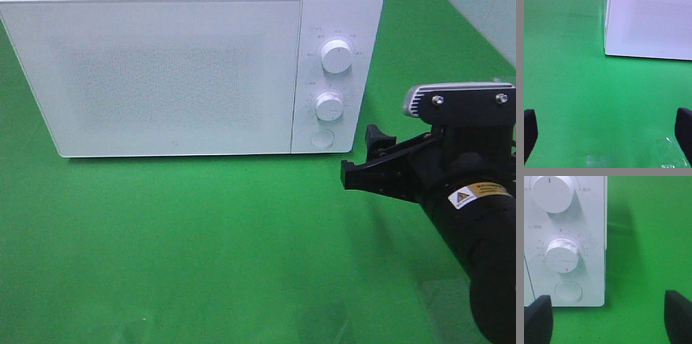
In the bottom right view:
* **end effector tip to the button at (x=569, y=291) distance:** 17.5 centimeters.
